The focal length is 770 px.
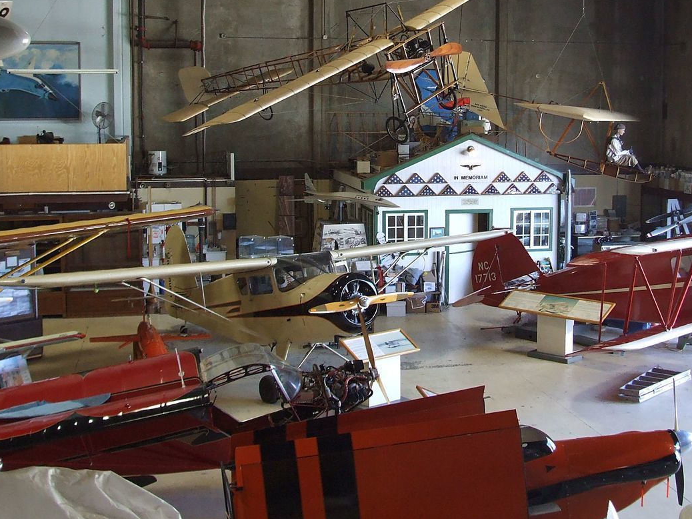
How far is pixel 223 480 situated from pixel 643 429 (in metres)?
5.94

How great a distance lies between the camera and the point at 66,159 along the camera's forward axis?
14.6m

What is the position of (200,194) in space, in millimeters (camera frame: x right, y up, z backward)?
(-3075, 1430, -16908)

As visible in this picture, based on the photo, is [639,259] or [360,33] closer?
[639,259]

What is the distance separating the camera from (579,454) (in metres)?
4.66

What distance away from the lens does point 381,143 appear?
1833cm

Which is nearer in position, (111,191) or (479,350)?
(479,350)

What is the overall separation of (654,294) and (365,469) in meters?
7.19

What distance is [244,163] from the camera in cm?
1799

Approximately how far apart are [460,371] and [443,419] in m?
6.72

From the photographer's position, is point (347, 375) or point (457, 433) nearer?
point (457, 433)

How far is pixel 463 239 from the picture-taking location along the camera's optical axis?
10626mm

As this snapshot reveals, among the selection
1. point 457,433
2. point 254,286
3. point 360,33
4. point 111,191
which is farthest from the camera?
point 360,33

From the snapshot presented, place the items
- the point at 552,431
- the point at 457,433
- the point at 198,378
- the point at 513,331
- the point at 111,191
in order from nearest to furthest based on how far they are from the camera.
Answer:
1. the point at 457,433
2. the point at 198,378
3. the point at 552,431
4. the point at 513,331
5. the point at 111,191

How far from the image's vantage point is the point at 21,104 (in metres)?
16.9

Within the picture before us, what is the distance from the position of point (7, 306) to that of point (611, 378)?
8.39m

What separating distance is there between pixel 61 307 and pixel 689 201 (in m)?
13.7

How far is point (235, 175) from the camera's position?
17.7m

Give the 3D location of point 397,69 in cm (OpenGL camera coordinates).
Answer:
(92, 334, -1324)

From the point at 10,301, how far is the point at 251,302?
325 centimetres

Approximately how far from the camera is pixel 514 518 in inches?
156

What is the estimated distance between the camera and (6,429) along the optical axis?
564 centimetres

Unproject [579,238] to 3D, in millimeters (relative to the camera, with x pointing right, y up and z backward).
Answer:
(5347, 473, -17020)
